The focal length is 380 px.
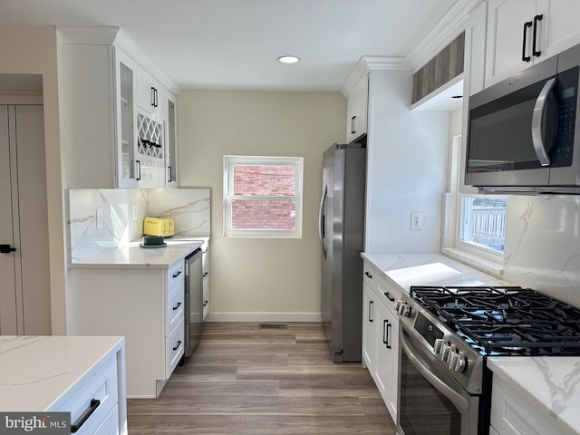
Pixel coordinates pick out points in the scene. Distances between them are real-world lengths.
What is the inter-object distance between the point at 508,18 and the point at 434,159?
142 centimetres

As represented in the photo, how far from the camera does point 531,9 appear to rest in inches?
56.8

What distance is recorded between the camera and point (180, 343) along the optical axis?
2.89 m

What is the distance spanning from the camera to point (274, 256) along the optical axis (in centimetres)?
405

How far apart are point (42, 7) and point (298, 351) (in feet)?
9.96

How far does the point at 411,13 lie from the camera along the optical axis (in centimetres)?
212

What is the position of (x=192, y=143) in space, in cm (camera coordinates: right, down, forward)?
(-101, -77, 393)

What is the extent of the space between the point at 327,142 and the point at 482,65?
225cm

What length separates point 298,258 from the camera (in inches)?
160

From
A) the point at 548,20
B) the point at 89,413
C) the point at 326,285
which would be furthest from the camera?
the point at 326,285

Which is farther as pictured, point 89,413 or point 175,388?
point 175,388

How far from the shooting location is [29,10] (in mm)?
2139

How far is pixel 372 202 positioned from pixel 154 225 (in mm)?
2126

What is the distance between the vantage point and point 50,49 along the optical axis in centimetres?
237

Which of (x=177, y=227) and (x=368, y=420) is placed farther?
(x=177, y=227)

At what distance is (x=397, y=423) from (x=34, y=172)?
2.87m

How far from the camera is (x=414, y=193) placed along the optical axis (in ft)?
9.79

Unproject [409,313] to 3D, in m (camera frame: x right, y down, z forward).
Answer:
(0.55, 0.44, 1.76)

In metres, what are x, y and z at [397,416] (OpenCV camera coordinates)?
(0.56, 1.04, 1.97)

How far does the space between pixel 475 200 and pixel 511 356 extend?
1.85m

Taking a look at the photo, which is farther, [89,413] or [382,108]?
[382,108]

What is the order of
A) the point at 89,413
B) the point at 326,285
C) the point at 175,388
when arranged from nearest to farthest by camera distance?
the point at 89,413 → the point at 175,388 → the point at 326,285

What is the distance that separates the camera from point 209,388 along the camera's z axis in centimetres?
270
